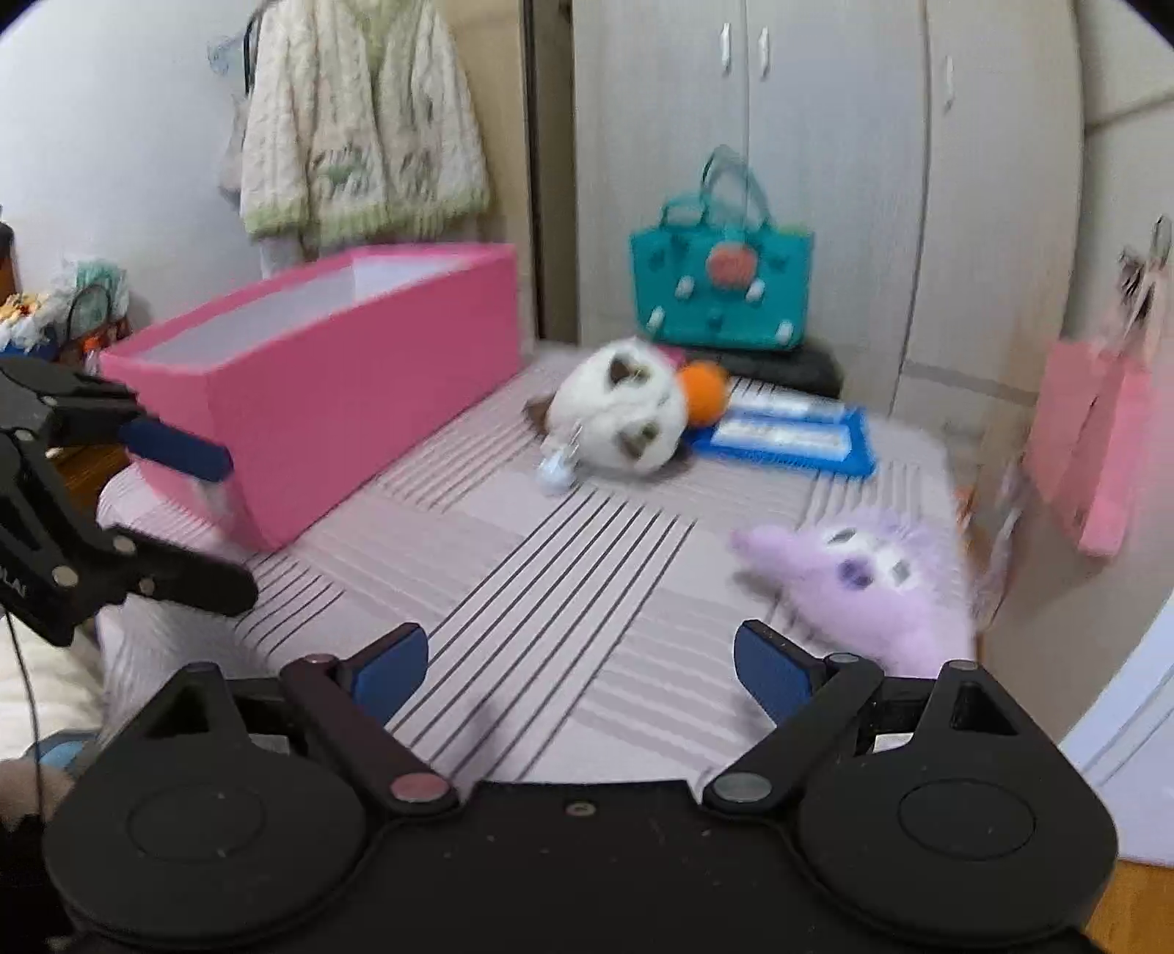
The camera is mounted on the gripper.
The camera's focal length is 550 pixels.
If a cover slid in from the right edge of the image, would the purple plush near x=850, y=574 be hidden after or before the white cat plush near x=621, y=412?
before
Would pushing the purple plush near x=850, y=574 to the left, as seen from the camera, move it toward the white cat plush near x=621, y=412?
yes
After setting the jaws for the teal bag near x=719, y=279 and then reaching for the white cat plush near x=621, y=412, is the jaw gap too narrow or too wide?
too wide
